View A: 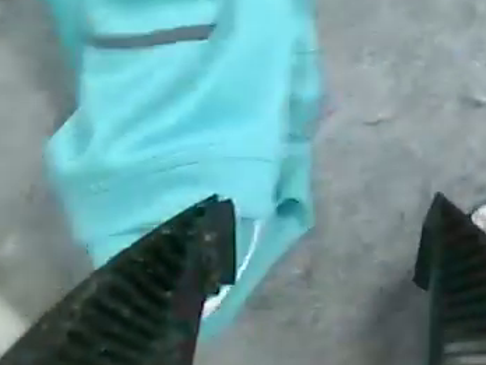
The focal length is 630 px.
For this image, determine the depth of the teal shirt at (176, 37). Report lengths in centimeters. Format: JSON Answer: {"estimate_cm": 21.2}
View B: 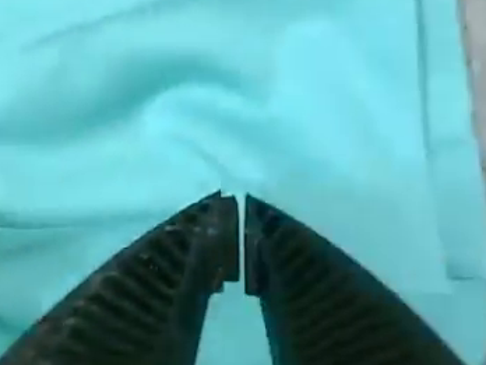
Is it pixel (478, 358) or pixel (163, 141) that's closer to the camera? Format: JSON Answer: {"estimate": "pixel (163, 141)"}
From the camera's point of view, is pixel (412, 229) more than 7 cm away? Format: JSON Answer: {"estimate": true}
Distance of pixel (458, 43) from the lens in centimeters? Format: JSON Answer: {"estimate_cm": 16.1}
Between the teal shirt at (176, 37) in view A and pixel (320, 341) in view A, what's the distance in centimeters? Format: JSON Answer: {"estimate_cm": 14.8}
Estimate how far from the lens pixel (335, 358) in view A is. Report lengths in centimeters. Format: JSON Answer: {"estimate_cm": 28.6}
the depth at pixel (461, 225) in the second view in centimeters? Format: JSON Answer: {"estimate_cm": 17.1}
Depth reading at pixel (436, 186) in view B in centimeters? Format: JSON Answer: {"estimate_cm": 16.5}
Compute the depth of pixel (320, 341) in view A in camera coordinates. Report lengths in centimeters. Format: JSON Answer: {"estimate_cm": 28.2}
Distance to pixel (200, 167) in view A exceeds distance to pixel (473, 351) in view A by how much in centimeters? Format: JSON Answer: {"estimate_cm": 12.7}
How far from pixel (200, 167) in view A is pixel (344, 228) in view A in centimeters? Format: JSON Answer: {"estimate_cm": 8.3}
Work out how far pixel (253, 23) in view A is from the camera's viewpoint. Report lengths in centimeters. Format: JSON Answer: {"estimate_cm": 22.0}
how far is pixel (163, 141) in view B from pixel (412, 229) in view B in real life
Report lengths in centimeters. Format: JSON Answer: {"estimate_cm": 6.8}
